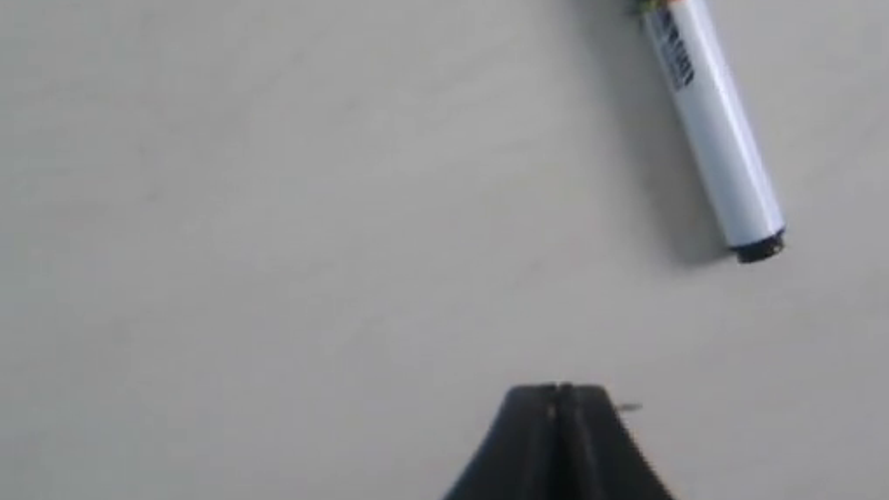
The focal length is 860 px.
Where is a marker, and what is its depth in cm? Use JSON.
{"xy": [685, 58], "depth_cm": 22.1}
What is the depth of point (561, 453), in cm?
9.6
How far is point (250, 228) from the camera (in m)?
0.23
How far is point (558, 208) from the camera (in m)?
0.23
